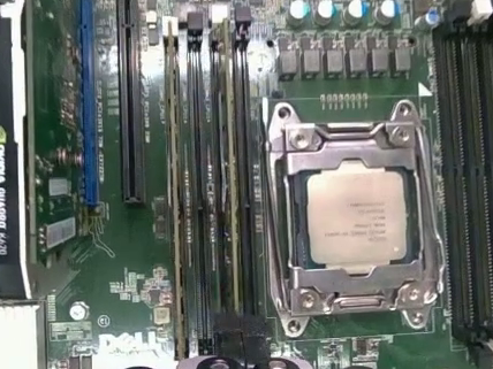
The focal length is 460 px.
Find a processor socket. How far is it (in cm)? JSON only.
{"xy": [355, 214], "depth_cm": 19.8}
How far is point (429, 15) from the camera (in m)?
0.203
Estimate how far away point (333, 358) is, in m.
0.201
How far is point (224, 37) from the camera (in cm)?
19.7
